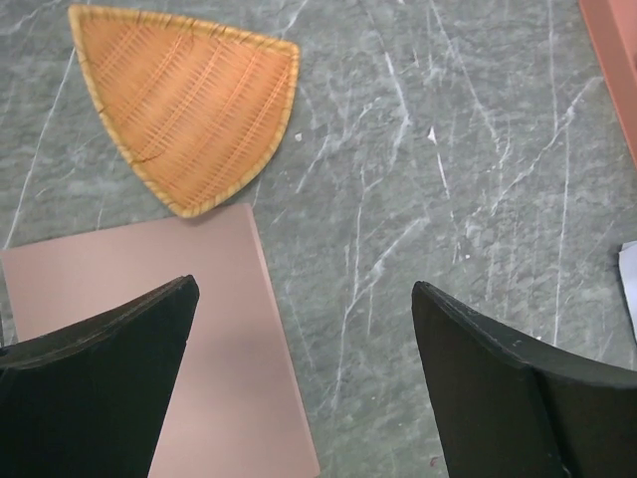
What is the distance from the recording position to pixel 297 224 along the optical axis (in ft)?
1.474

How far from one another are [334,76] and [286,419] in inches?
16.09

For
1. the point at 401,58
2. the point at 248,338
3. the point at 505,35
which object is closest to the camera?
the point at 248,338

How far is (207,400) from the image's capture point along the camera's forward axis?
403 mm

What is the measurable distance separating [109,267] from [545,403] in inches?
16.57

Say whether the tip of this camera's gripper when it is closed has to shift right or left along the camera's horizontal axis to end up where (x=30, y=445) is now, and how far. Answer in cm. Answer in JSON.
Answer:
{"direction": "left", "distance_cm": 4.4}

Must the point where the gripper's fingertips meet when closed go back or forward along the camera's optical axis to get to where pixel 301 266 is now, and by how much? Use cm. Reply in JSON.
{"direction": "forward", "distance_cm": 29.4}

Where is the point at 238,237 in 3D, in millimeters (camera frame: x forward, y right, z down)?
(433, -87, -4)

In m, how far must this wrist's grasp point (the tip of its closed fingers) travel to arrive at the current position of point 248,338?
0.293

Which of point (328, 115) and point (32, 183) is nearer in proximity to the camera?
point (32, 183)

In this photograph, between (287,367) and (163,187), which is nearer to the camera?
(163,187)

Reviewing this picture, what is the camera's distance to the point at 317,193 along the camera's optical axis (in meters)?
0.460

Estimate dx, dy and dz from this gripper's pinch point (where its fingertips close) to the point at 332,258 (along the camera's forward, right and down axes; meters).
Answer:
(0.304, 0.024, 0.002)

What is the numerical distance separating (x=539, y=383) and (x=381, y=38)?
53.5 centimetres

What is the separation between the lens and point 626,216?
0.558m

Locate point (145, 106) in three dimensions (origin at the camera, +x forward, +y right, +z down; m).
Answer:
(0.412, -0.182, -0.144)

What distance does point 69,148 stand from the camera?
407 millimetres

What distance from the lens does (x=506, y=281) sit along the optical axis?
0.499 m

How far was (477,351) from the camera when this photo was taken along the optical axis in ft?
0.289

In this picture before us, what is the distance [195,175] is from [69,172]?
0.131 metres

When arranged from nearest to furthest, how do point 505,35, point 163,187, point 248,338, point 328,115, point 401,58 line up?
point 163,187 → point 248,338 → point 328,115 → point 401,58 → point 505,35

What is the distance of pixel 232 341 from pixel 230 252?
0.095m

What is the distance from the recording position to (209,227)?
16.82 inches

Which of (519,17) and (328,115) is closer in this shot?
(328,115)

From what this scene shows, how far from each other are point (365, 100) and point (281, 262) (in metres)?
0.233

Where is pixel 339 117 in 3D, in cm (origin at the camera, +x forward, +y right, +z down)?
(48.0, 2.8, -15.4)

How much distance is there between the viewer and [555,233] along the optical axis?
526 millimetres
